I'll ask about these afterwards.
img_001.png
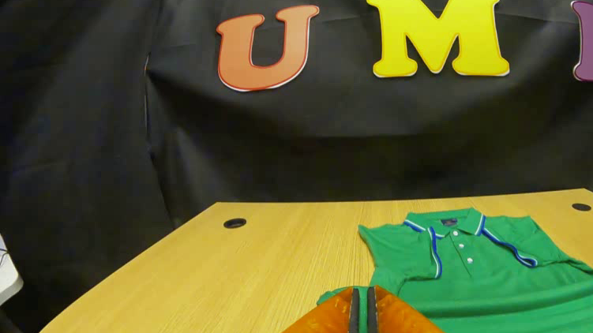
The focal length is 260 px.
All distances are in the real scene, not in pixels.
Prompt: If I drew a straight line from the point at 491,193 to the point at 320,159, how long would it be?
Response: 0.51 metres.

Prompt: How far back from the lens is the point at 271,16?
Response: 0.66 metres.

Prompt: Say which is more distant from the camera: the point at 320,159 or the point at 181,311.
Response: The point at 320,159.

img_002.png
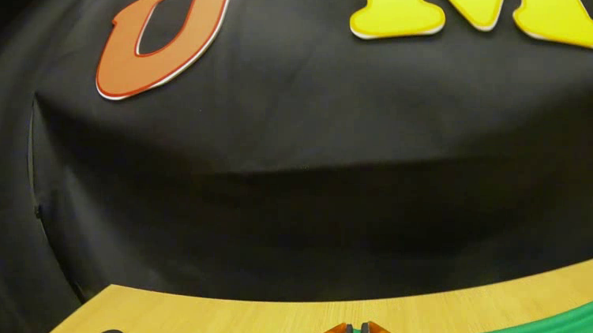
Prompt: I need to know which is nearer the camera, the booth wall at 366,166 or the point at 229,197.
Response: The booth wall at 366,166.

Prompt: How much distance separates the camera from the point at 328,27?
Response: 0.25 metres.

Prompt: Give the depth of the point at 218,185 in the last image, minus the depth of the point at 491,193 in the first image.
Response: -0.24 metres.

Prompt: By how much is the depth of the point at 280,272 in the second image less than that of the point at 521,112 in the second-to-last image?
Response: 0.19 metres.

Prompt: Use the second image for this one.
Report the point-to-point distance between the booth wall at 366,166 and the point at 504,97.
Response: 0.19 metres.

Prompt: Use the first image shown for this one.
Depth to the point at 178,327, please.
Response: 0.25 metres.

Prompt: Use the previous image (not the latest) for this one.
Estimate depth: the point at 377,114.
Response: 0.62 metres.

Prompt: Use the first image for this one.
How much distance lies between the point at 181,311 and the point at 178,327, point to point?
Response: 0.04 metres.

